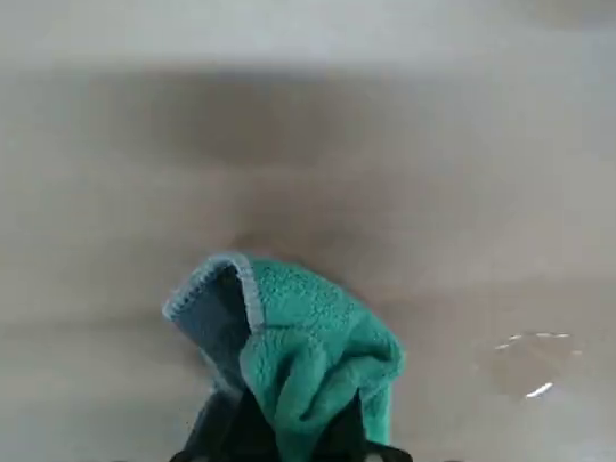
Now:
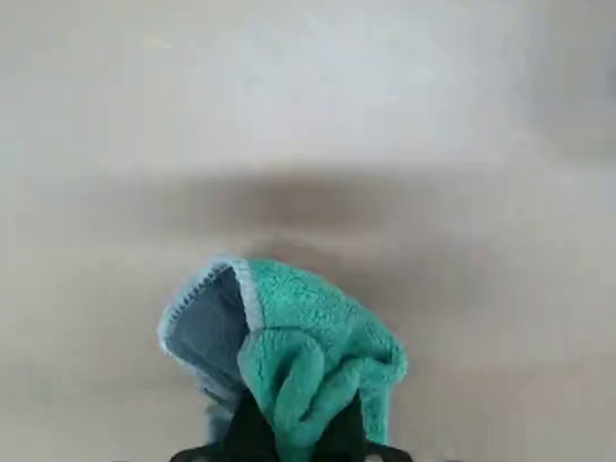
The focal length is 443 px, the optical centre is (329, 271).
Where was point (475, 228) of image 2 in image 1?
[393, 104]
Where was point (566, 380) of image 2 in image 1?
[485, 303]
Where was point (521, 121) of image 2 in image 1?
out of view
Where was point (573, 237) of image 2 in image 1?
[514, 128]
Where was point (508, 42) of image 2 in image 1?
out of view
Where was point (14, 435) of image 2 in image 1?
out of view
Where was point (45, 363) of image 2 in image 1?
out of view
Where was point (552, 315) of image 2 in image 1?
[478, 226]
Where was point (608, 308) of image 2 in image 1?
[543, 222]
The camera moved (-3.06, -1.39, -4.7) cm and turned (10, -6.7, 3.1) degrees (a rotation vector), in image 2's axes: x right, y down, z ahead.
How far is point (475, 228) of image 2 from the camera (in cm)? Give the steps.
Match in image 1: (393, 104)
Lens distortion: small
With the camera's turn undone = (393, 104) rotated by (-10, 6.7, -3.1) degrees = (436, 181)
Parallax in y = 181 - 228 = -47 px
Pixels from centre = 181 - 271 = -90 px
Depth = (focal length * move down - pixels from centre * move ahead) / parallax = (443 * (-1.39) - (-90) * (-4.7)) / (-47) = (-615.77 - 423) / (-47) = -1038.77 / (-47) = 22.1 cm
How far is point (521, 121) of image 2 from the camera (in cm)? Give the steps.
Match in image 1: out of view, so can't triangulate
Estimated depth: about 20.2 cm
